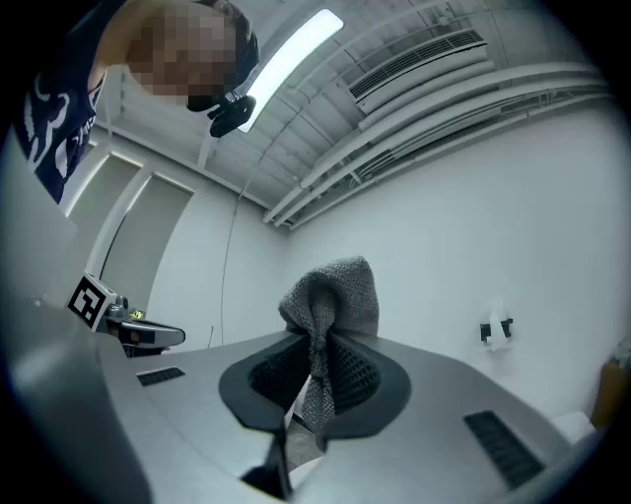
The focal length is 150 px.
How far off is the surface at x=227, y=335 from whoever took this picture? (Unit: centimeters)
156.6 centimeters
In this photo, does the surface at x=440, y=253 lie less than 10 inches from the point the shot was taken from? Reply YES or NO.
NO
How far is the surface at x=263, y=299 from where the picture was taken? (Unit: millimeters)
2063 millimeters
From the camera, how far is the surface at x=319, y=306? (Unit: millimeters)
99 millimeters
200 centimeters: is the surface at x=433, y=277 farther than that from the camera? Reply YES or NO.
NO
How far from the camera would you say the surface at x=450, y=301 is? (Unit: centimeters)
76.3 centimeters
